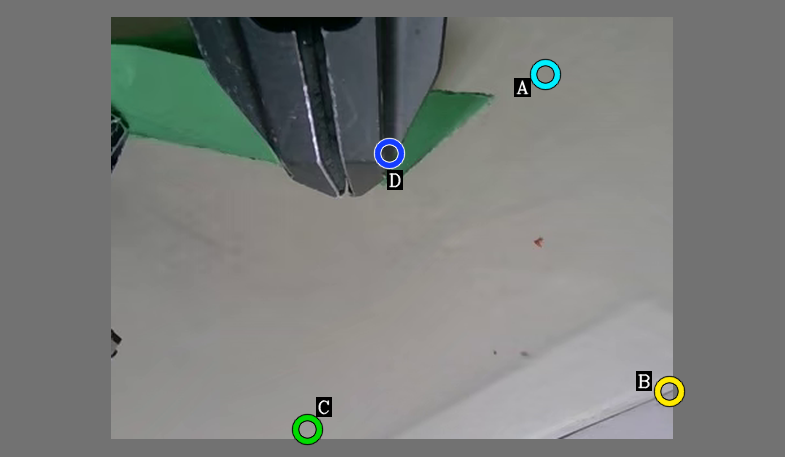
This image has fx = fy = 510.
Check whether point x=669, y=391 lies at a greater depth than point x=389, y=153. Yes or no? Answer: Yes.
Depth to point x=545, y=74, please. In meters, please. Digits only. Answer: 0.145
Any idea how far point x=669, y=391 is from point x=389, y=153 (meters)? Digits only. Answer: 0.206
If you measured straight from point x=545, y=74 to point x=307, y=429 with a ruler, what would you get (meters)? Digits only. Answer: 0.252
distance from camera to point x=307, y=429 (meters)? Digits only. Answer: 0.311
